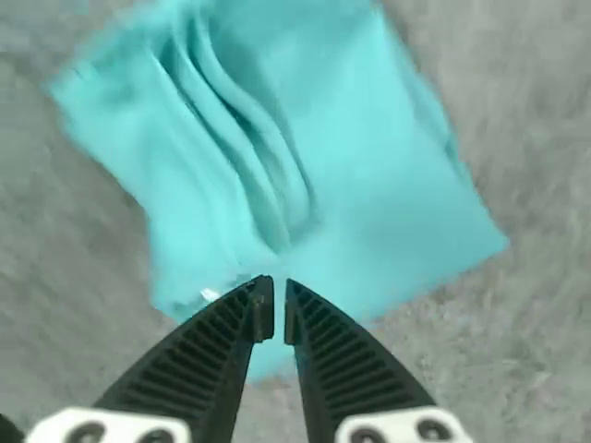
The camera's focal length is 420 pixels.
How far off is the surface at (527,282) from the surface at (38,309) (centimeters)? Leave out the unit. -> 25.2
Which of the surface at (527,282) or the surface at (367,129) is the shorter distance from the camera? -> surface at (367,129)
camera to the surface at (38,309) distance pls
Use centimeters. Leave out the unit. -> 21.5
